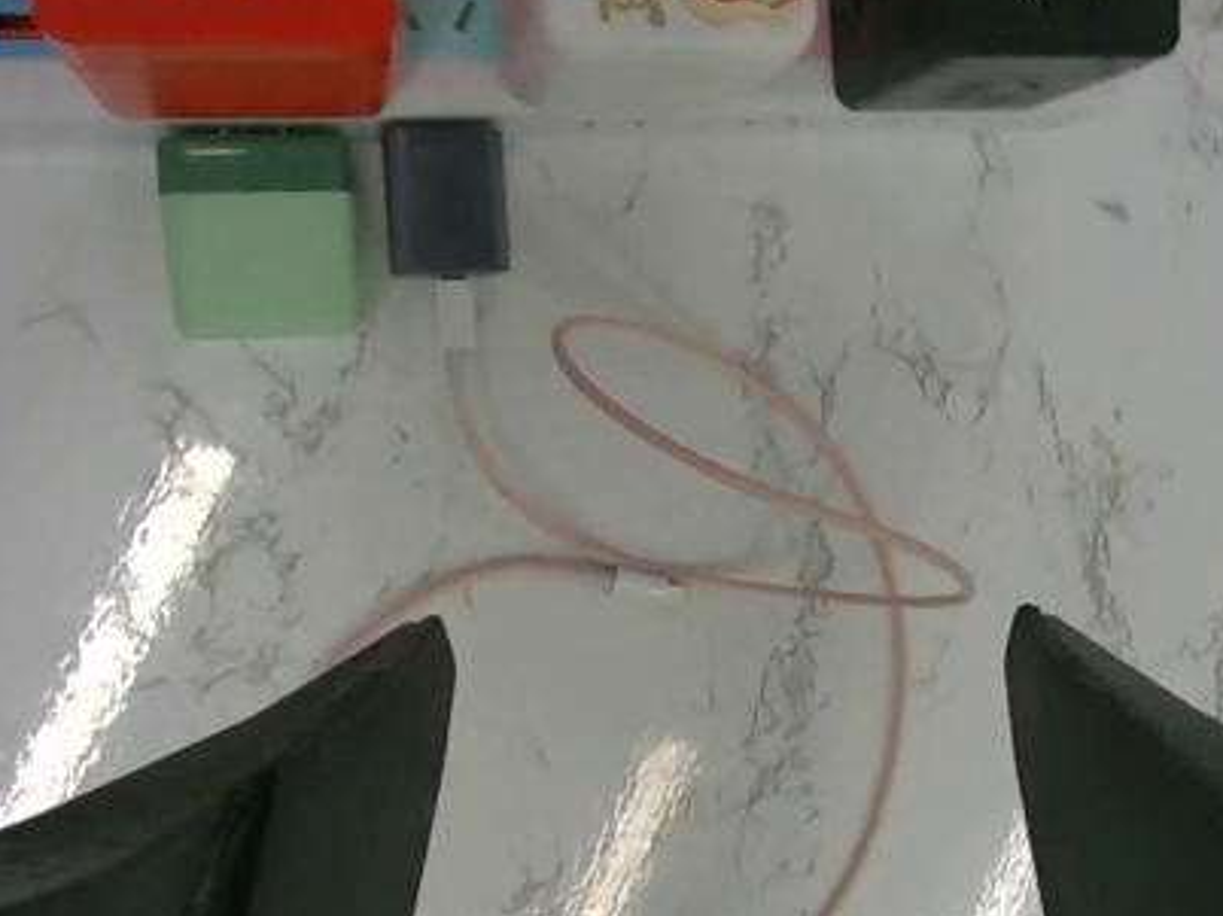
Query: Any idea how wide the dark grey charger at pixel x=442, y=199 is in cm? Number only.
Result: 2.7
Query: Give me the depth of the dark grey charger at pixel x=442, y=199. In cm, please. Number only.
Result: 27.5
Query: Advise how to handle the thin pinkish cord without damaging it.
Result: Lift it gently, avoiding sharp bends
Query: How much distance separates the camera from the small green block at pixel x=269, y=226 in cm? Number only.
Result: 26.3
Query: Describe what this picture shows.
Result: A pinkish cable plugged into a dark block lies looped on a white marbled surface beside a two-tone green block, with red, white and black objects along the top edge and dark gripper fingers at the bottom.
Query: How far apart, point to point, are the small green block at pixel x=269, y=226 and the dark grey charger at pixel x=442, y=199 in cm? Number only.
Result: 3.9
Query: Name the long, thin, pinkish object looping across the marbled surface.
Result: A charging cable
